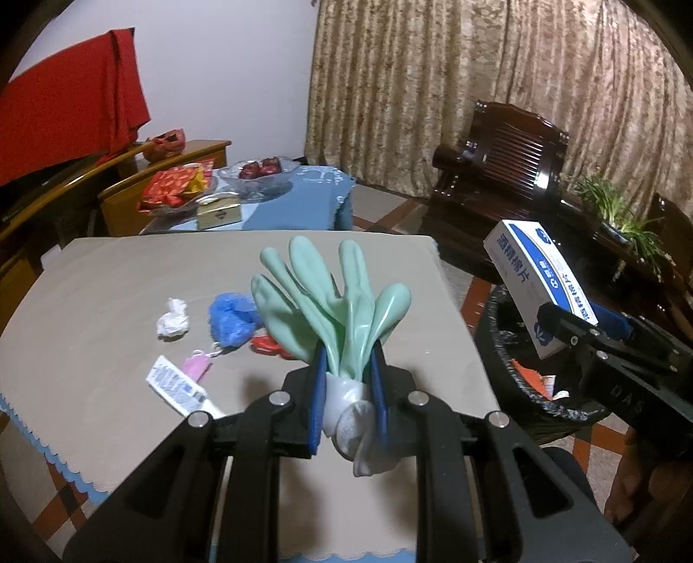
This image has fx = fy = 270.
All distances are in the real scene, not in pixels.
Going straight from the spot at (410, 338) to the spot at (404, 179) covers 81.8 inches.
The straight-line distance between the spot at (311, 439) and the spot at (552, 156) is 78.8 inches.
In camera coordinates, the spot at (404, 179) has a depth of 85.5 inches.
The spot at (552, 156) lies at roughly 48.4 inches from the camera.
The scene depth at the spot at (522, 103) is 48.7 inches.
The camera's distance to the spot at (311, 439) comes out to 2.6 inches.
